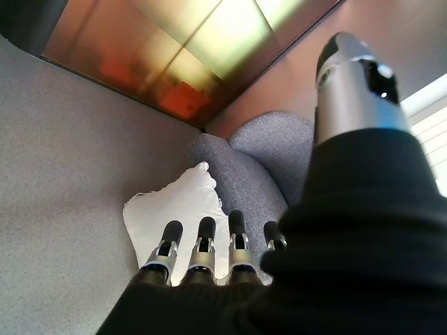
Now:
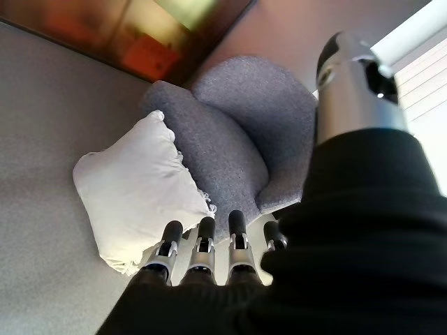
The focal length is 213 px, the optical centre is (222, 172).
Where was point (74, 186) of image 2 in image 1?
[124, 224]
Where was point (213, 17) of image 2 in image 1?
[243, 69]
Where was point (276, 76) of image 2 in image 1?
[301, 128]
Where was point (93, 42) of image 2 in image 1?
[138, 88]
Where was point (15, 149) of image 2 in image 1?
[78, 189]
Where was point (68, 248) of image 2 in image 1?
[117, 285]
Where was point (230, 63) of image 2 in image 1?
[264, 119]
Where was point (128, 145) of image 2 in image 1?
[178, 192]
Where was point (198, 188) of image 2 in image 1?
hidden
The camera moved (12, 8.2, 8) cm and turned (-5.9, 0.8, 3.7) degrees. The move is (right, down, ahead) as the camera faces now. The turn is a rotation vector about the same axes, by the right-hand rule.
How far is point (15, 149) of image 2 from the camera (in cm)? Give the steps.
Match in image 1: (78, 189)
Lens distortion: small
Corrected for the turn = (78, 189) rotated by (5.9, -0.8, -3.7) degrees = (75, 176)
Parallax in x = 75 - 15 = 60 px
Pixels from centre = 75 - 222 = -147 px
Depth = (focal length × move right - pixels from centre × move ahead) / parallax = (213 × 12 - (-147) × 8) / 60 = (2556 - (-1176)) / 60 = 3732 / 60 = 62.2 cm
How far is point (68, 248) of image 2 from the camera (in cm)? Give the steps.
Match in image 1: (117, 285)
Lens distortion: small
Corrected for the turn = (117, 285) rotated by (5.9, -0.8, -3.7) degrees = (125, 265)
Parallax in x = 125 - 68 = 57 px
Pixels from centre = 125 - 222 = -97 px
Depth = (focal length × move right - pixels from centre × move ahead) / parallax = (213 × 12 - (-97) × 8) / 57 = (2556 - (-776)) / 57 = 3332 / 57 = 58.5 cm
